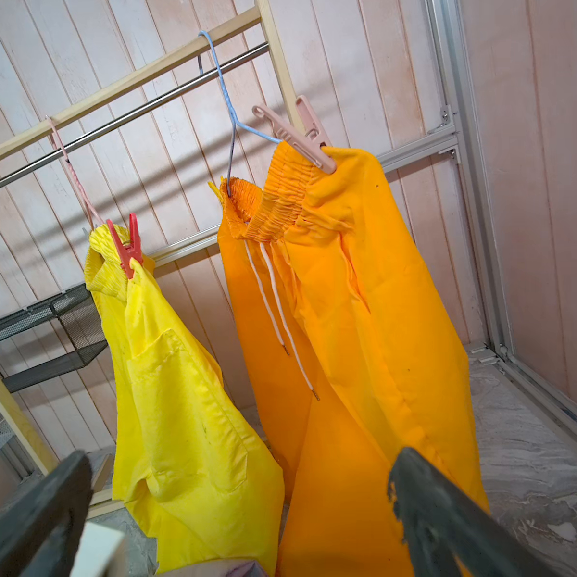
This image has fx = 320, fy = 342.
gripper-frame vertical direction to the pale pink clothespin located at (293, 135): up
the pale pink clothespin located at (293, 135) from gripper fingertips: 8.9 inches
